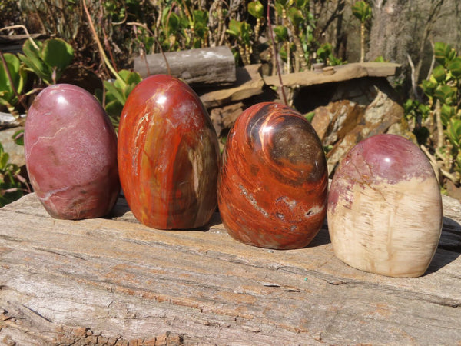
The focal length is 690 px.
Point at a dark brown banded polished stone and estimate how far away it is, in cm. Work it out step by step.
Pixel: (273, 179)
Edge pixels: (270, 102), (277, 248)
Size in the image = sqrt((277 - 270)^2 + (248 - 102)^2) = 146 px
Physical size: about 10.8 cm
Distance from the camera = focal length * physical size / size in the image = 690 * 10.8 / 146 = 51.0 cm
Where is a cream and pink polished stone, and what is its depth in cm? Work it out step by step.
Pixel: (386, 208)
Edge pixels: (379, 134), (390, 274)
Size in the image = sqrt((390 - 379)^2 + (274 - 134)^2) = 140 px
Physical size: about 9.9 cm
Distance from the camera = focal length * physical size / size in the image = 690 * 9.9 / 140 = 48.8 cm
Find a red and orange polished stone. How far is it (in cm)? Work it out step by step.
Pixel: (167, 154)
Edge pixels: (157, 74), (178, 228)
Size in the image = sqrt((178 - 157)^2 + (228 - 74)^2) = 155 px
Physical size: about 12.0 cm
Distance from the camera = focal length * physical size / size in the image = 690 * 12.0 / 155 = 53.4 cm
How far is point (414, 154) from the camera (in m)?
0.489
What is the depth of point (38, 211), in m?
0.597
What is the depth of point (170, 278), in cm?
50.8
